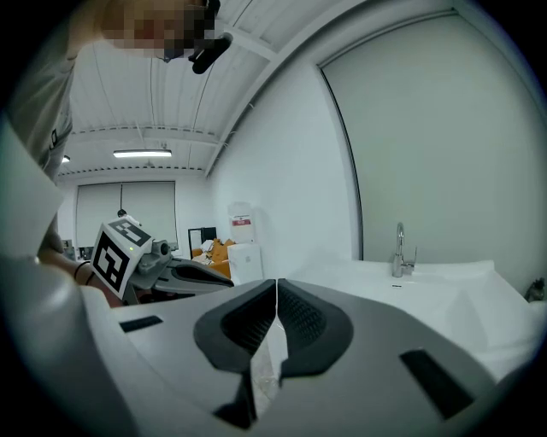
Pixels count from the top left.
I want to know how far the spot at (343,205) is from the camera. Its depth is about 27.9 in.
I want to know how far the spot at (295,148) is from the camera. Its depth is about 38.6 in.
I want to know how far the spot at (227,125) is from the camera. Its depth is about 71.2 in.
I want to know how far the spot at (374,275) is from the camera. Its depth is about 20.7 in.
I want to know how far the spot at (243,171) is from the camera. Its depth is about 70.0 in.
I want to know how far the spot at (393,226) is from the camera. Its depth is about 23.4 in.
